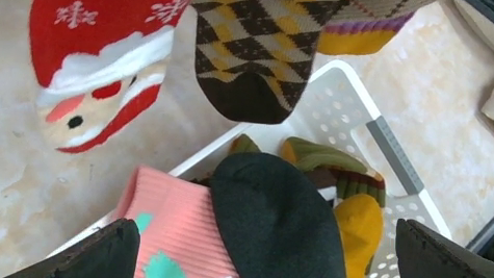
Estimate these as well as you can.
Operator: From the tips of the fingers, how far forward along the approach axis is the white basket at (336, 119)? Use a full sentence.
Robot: Measured along the approach axis, the fingertips are short of the white basket at (336, 119) by 0.231 meters.
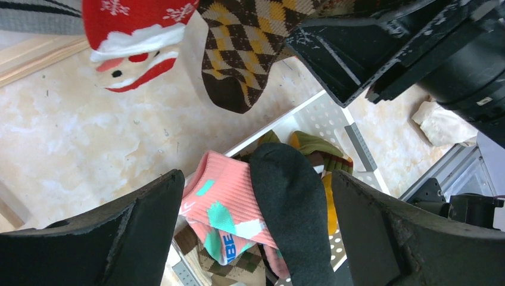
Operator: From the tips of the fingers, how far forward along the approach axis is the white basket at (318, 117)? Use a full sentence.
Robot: Measured along the approach axis, the fingertips are short of the white basket at (318, 117) by 0.210 meters.
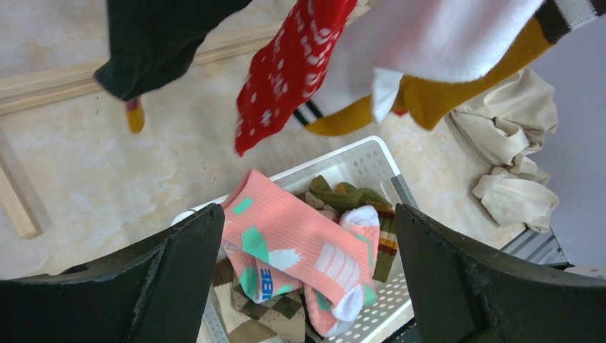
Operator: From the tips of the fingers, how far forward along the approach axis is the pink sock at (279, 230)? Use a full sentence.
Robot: Measured along the approach axis, the fingertips are short of the pink sock at (279, 230) by 0.087 meters.
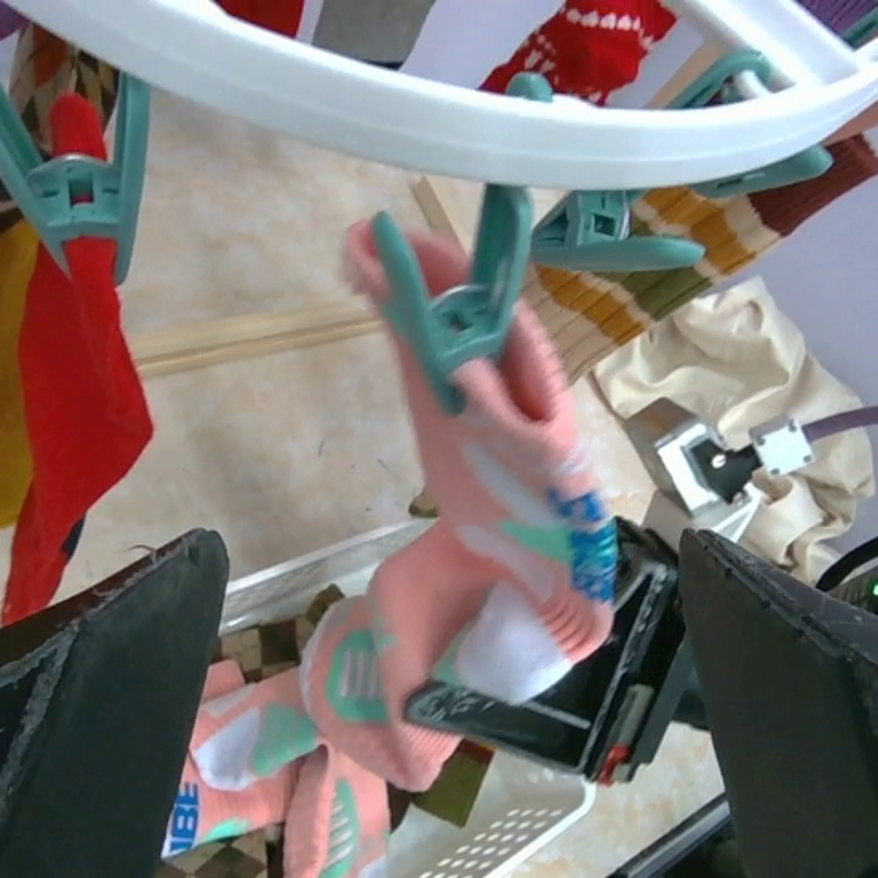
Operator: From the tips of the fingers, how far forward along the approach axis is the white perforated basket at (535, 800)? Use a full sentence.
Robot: Measured along the approach axis, the fingertips are short of the white perforated basket at (535, 800) by 0.069 meters.
